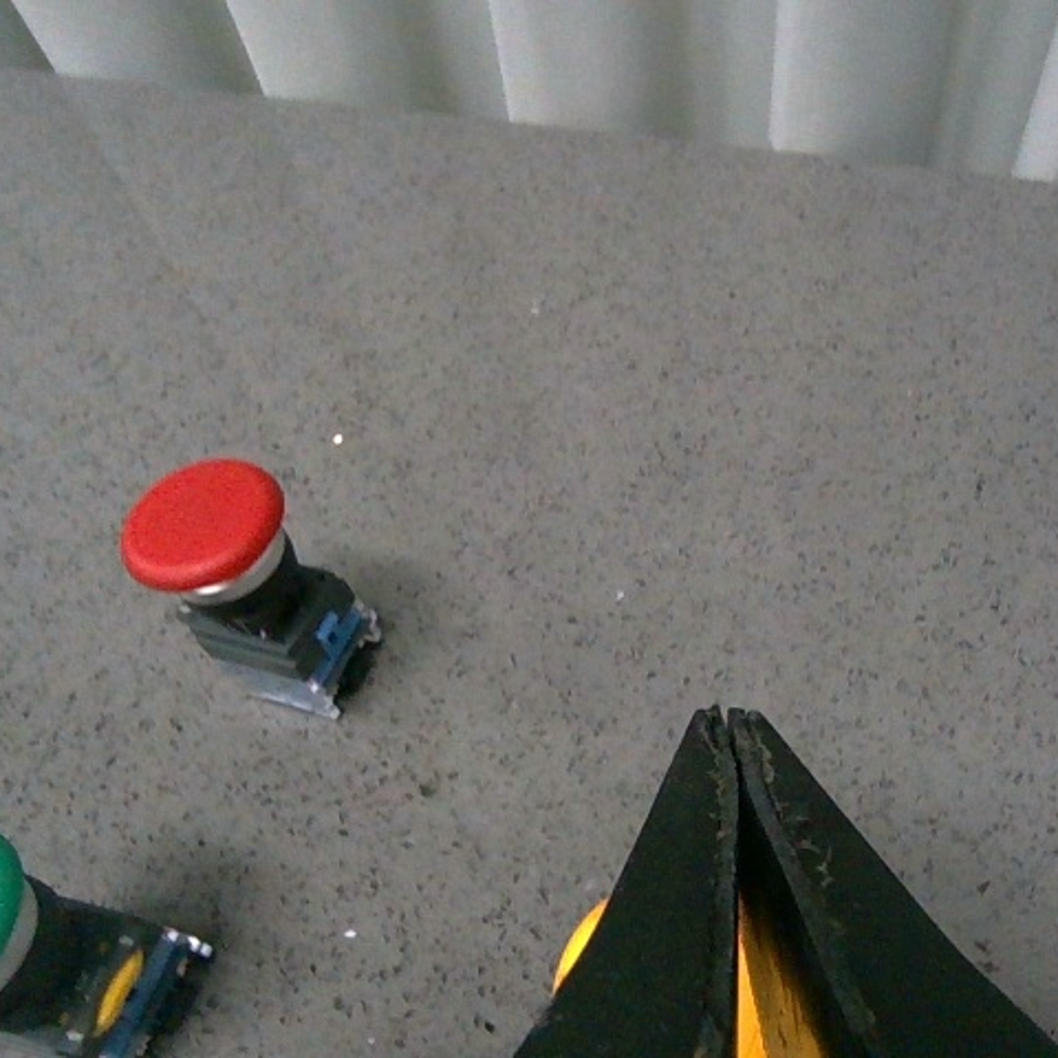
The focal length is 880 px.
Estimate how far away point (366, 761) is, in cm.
24.2
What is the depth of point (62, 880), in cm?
22.8
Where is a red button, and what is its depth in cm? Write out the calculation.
Location: (206, 523)
Endpoints: (122, 544), (282, 504)
Span in pixels = √((282 - 122)² + (544 - 504)²) = 165 px
Real span ≈ 3.8 cm
Distance from the camera = focal length · real span / span in pixels = 880 · 3.8 / 165 = 20.3 cm
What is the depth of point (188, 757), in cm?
24.7
